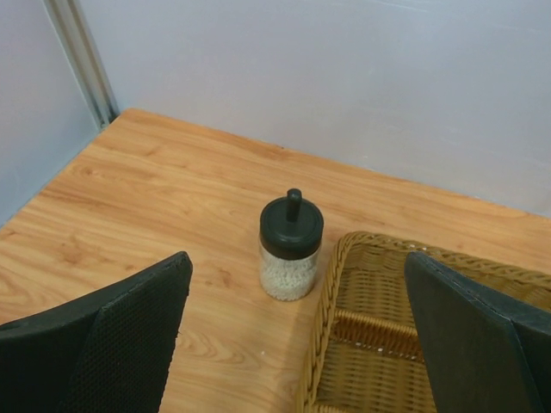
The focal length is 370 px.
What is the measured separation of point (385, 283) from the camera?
42.4 cm

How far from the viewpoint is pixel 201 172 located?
1.796ft

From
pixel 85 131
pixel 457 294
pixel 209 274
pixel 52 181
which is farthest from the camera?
pixel 85 131

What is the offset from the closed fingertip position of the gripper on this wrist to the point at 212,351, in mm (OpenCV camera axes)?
(-74, 129, 235)

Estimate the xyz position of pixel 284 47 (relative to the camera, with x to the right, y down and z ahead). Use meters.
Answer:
(0.012, -0.199, 0.466)

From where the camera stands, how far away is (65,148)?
0.60m

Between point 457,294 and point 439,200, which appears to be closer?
point 457,294

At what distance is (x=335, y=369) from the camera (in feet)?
1.19

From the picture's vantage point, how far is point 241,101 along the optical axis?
0.55m

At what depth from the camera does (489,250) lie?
46.5 cm

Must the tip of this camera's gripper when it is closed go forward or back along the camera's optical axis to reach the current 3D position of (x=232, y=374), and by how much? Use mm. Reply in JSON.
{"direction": "forward", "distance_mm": 219}

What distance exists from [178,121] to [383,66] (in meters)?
0.34

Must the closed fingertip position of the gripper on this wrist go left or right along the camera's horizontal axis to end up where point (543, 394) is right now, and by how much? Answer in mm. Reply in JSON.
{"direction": "right", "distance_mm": 40}

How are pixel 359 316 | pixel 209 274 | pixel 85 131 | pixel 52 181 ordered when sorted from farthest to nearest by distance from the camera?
1. pixel 85 131
2. pixel 52 181
3. pixel 209 274
4. pixel 359 316

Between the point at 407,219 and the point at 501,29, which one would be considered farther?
the point at 407,219

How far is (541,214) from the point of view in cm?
50.3

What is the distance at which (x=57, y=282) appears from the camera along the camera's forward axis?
432 mm

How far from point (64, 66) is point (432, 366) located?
2.035 ft

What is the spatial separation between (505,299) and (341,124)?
450mm

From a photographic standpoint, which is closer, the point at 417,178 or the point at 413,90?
the point at 413,90

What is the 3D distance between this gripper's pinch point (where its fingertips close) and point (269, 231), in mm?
201

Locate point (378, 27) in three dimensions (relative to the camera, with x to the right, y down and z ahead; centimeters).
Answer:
(11.5, -20.1, 40.8)

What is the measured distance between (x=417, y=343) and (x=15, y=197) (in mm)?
552

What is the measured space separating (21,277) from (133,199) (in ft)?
0.50

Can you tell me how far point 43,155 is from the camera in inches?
22.23

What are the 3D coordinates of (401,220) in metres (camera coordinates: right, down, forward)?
(0.172, 0.019, 0.496)

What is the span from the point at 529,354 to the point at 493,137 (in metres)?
0.46
